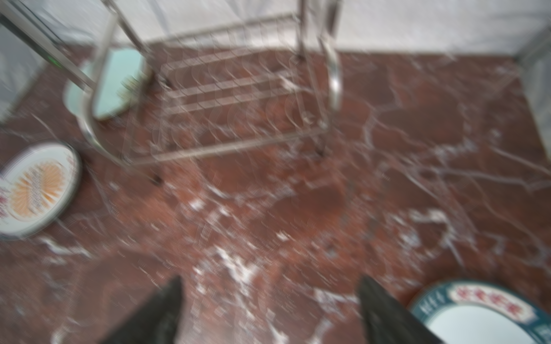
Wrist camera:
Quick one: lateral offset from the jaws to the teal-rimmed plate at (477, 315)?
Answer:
Right by 26.4cm.
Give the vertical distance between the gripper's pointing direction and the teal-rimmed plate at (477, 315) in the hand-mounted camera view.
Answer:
Down by 17.0cm.
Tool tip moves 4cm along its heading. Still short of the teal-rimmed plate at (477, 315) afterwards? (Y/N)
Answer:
Y.
